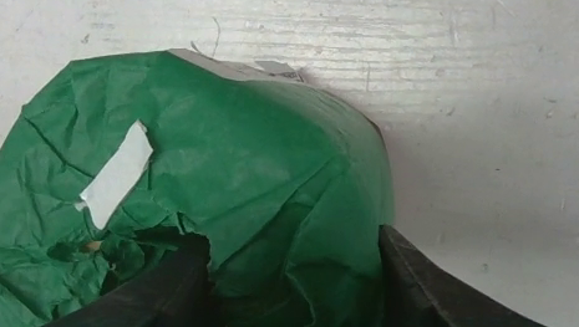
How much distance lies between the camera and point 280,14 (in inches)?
8.92

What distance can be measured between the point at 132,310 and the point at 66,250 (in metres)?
0.042

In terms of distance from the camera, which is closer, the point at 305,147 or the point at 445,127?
the point at 305,147

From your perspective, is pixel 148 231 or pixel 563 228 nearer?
pixel 148 231

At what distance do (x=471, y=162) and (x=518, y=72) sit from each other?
1.52 inches

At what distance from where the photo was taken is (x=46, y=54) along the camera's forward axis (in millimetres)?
260

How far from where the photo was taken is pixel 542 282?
8.26 inches

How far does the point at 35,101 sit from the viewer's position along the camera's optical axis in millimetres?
128

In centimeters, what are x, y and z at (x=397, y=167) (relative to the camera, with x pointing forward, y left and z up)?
(22.0, -4.5, -0.2)

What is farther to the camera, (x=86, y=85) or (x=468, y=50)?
(x=468, y=50)

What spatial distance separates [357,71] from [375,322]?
0.125 metres

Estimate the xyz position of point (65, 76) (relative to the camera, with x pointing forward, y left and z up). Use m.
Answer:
(0.127, 0.052, 0.020)

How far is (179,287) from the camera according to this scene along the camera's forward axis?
0.097 m

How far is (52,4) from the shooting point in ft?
0.839

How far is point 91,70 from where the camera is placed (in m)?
0.123

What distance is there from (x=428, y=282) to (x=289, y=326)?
0.099 ft

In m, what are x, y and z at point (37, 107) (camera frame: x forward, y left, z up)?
(0.127, 0.058, 0.013)

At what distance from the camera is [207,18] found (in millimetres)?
236

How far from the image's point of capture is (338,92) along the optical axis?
0.734ft
